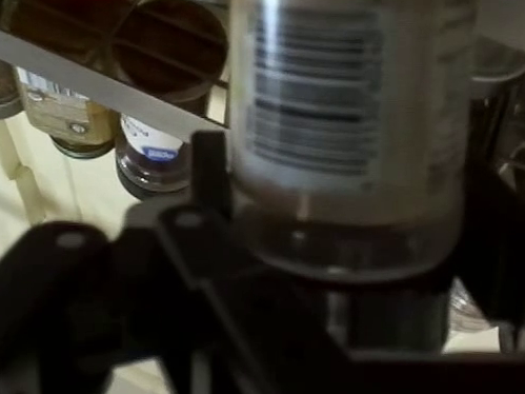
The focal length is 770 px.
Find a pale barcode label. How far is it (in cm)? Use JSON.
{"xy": [317, 52], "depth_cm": 11.2}
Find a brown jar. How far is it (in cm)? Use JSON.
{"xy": [59, 20], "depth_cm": 33.3}
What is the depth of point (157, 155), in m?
0.375
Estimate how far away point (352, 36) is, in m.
0.109
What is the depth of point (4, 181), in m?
0.718
